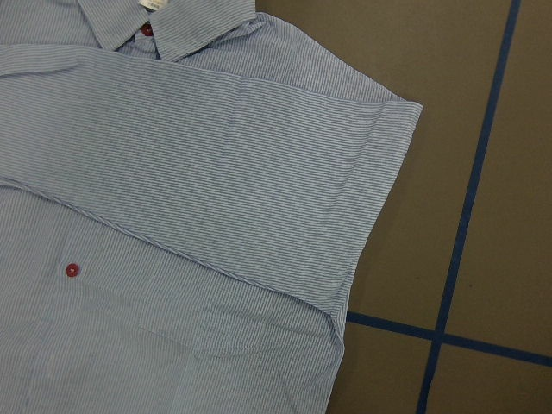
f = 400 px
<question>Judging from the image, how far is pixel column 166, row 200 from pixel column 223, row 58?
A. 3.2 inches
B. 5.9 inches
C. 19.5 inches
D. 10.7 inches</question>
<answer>B.</answer>
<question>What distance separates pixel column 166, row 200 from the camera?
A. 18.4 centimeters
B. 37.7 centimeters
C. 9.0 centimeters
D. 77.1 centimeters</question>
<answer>B.</answer>
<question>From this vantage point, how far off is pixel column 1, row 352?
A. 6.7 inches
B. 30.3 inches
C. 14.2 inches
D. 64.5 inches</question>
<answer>C.</answer>
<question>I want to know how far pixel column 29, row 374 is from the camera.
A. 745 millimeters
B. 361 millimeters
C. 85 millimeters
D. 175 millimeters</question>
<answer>B.</answer>
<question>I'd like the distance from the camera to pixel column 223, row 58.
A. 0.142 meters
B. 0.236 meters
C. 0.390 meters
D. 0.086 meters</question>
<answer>C.</answer>
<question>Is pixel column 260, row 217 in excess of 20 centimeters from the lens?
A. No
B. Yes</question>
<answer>B.</answer>
